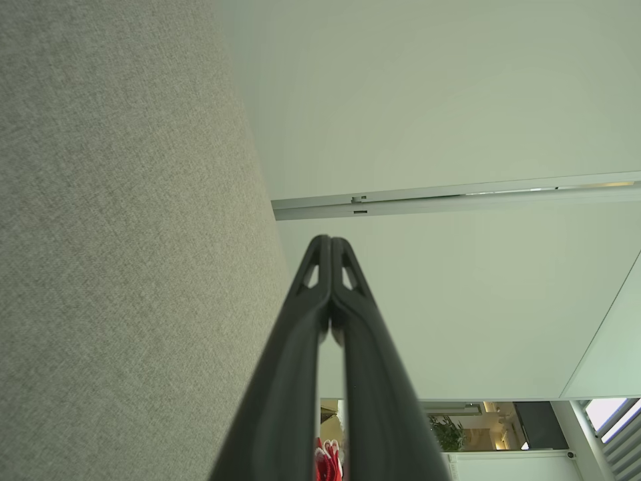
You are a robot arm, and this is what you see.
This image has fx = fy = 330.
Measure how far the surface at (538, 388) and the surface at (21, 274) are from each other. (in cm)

about 143.1 cm

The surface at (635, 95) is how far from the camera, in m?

about 0.513 m

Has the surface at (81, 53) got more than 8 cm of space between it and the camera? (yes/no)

yes

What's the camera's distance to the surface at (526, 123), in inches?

about 22.4 in

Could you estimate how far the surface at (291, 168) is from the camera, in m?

about 0.701 m

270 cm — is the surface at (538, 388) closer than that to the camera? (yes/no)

yes

